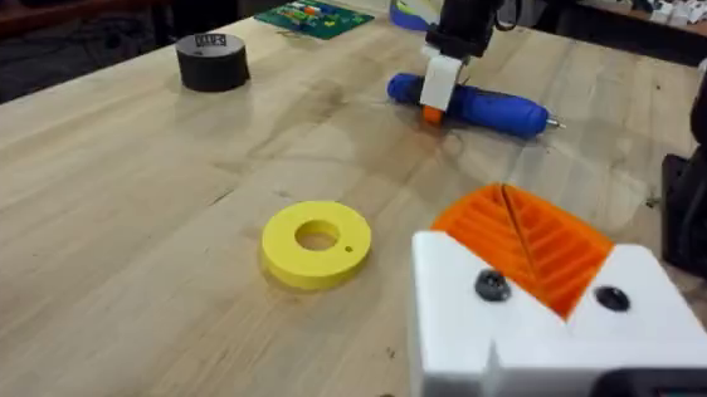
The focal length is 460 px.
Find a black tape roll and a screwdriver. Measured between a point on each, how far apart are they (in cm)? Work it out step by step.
Black tape roll: at (211, 53), depth: about 57.2 cm
Screwdriver: at (500, 112), depth: about 54.6 cm
Difference in the image plane: about 36.2 cm
Depth difference = 57.2 - 54.6 = 2.6 cm
Total distance = sqrt(difference in the image plane^2 + depth difference^2) = sqrt(36.2^2 + 2.6^2) = 36.3 cm
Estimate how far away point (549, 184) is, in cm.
49.2
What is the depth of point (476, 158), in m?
0.52
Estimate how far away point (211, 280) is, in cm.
34.4
